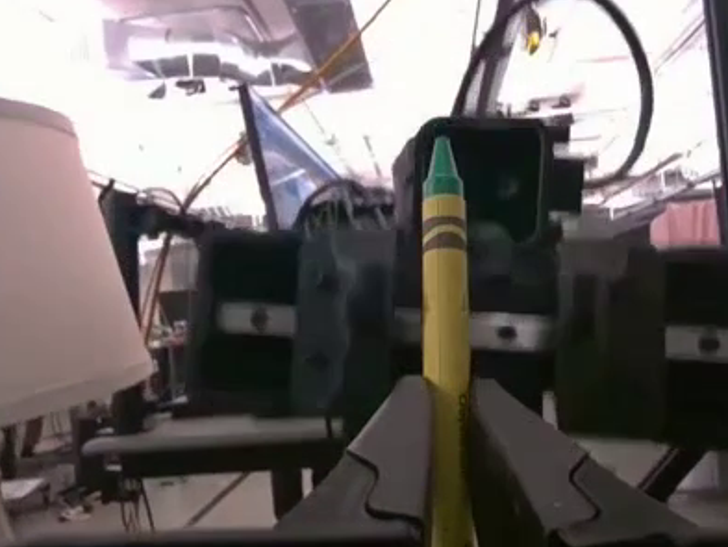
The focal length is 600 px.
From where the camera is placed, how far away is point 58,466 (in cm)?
395.8

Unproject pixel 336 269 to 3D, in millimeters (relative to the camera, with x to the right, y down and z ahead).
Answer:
(-8, -1, 184)

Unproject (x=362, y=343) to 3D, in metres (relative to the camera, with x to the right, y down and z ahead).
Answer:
(0.000, 0.021, 0.179)

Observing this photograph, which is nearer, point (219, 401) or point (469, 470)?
point (469, 470)

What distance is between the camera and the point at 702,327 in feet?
0.580

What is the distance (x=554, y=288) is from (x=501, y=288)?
0.017 m

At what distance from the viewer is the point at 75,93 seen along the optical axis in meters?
3.834

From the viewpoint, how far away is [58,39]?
3670 millimetres

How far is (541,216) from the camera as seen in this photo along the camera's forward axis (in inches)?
8.10

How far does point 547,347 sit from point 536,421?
10.3 cm

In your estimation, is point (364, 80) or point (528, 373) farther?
point (364, 80)

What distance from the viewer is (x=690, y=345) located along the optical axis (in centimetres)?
17.4

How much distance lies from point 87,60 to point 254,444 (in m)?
3.546

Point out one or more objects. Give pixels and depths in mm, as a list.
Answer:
- yellow-green crayon (443, 267): 111 mm

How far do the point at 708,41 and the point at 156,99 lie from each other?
12.611ft

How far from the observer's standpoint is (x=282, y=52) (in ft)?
12.441

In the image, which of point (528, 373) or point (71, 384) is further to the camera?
point (71, 384)

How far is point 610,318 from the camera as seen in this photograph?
165 millimetres
